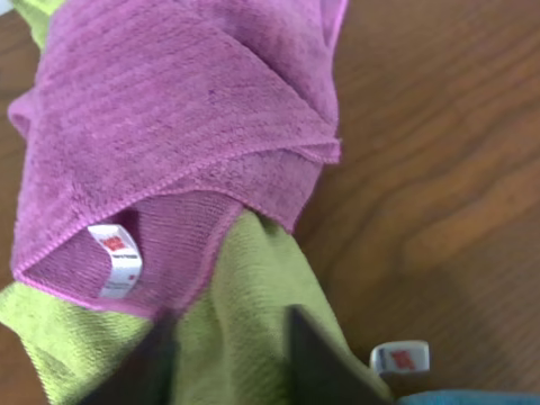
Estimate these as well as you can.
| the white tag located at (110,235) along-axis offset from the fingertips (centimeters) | 6 |
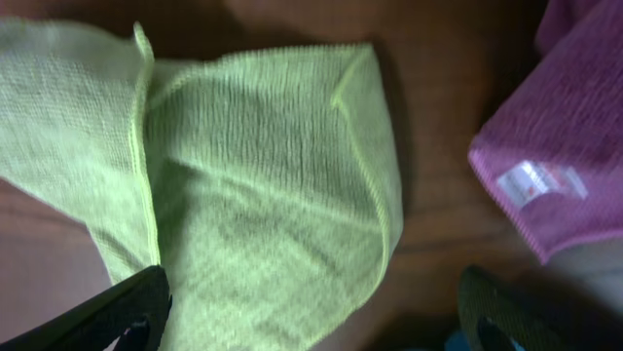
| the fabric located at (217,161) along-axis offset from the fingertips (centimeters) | 7 |
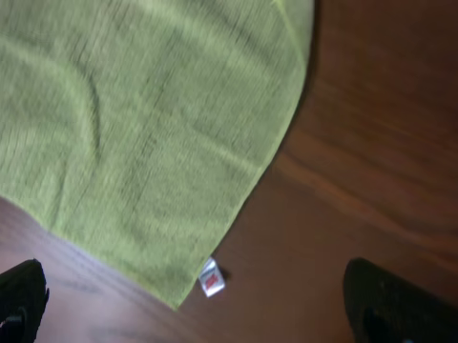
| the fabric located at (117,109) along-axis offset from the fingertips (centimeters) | 20 |
